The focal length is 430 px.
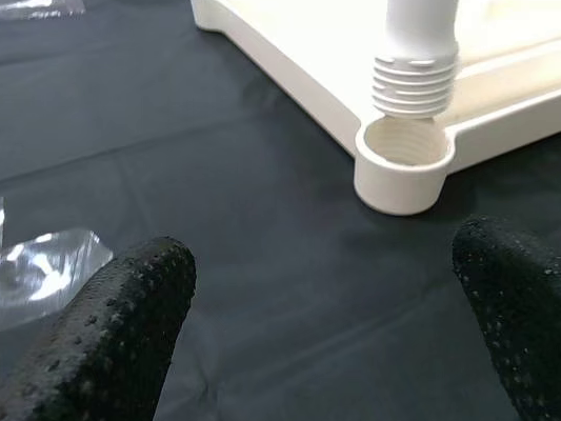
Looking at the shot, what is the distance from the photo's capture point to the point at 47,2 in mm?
530

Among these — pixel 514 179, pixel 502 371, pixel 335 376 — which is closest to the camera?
pixel 502 371

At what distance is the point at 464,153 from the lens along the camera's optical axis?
247 mm

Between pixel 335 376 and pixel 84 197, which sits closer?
pixel 335 376

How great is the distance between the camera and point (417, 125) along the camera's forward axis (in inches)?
9.43

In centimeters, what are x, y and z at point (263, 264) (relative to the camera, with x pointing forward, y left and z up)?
(21.6, 0.8, -2.7)

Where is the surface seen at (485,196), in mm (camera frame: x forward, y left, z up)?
(245, -120, 8)

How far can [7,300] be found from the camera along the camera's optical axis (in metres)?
0.209

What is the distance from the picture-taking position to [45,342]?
6.2cm

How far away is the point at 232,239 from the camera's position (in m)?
0.231

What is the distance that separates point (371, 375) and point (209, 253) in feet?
0.329

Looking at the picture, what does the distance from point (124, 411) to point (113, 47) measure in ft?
1.424

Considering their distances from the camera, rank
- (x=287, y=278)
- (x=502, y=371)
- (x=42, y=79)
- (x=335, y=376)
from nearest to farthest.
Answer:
(x=502, y=371), (x=335, y=376), (x=287, y=278), (x=42, y=79)

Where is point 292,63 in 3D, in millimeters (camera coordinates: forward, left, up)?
(324, -9, 111)

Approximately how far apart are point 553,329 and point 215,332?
0.480 feet

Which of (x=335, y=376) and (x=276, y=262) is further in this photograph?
(x=276, y=262)

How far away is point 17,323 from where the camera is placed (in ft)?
0.656

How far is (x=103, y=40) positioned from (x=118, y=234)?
0.296 metres

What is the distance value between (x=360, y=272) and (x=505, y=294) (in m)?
0.130

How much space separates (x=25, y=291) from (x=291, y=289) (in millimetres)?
129

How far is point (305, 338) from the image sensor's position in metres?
0.185

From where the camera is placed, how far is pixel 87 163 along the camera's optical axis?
0.941ft

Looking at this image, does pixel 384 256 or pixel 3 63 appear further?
pixel 3 63
